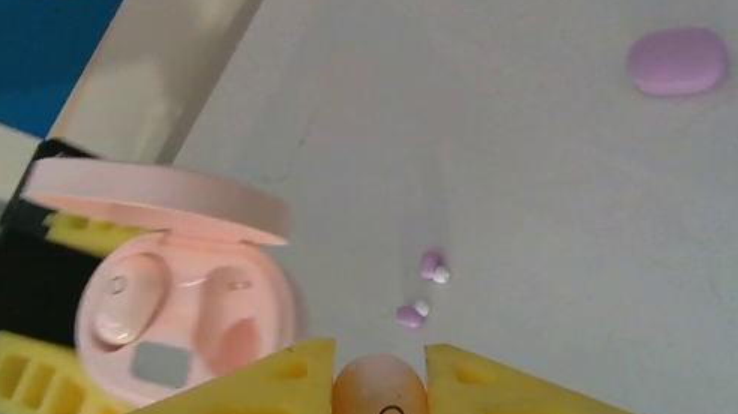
> how far r the fingers from the peach charging case at (221, 309)
[meters]
0.057 metres
> Is the lid at (131, 194) less than 0.15 metres away from the gripper tips or not? True or false?
true
